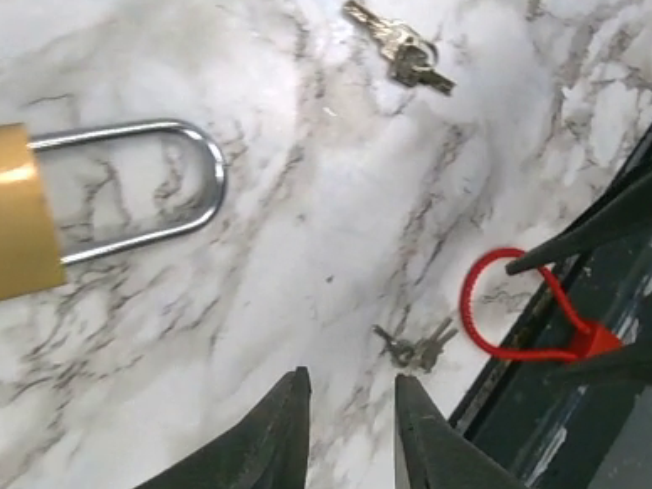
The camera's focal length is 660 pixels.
measured depth of point (330,441) = 13 inches
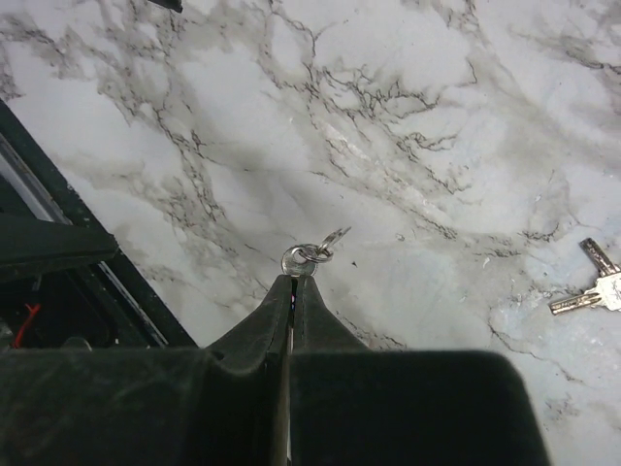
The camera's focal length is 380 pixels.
measured depth of point (211,53) = 11 inches
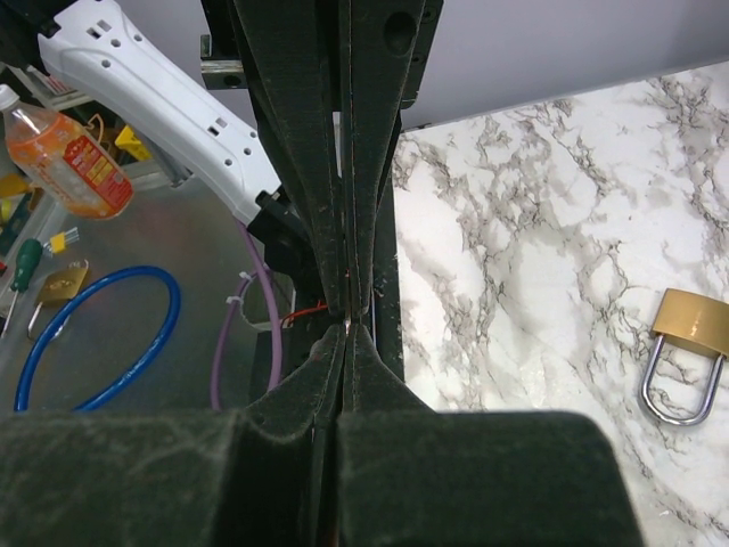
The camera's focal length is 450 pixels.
measured depth of point (490,168) = 21 inches
